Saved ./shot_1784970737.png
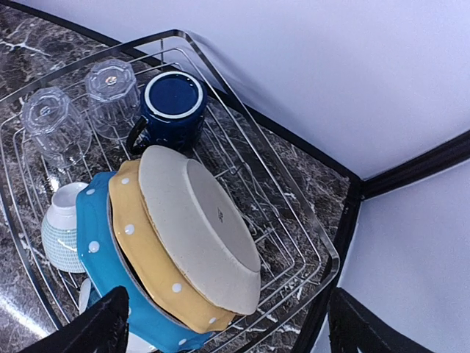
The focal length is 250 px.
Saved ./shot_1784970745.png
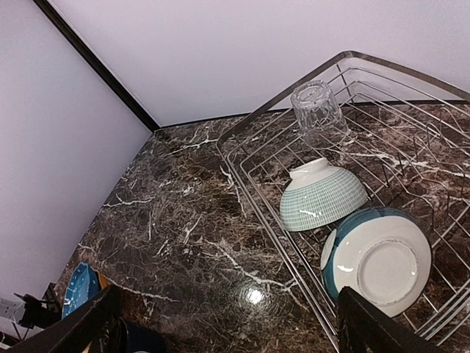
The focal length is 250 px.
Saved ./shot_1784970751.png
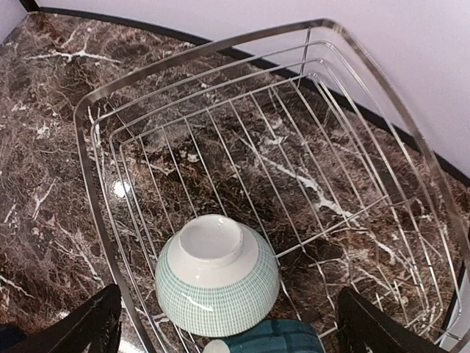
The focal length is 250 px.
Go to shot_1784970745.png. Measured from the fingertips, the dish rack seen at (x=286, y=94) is 38.7cm away.
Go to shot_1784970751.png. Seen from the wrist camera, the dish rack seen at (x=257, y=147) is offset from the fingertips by 3.6cm to the right.
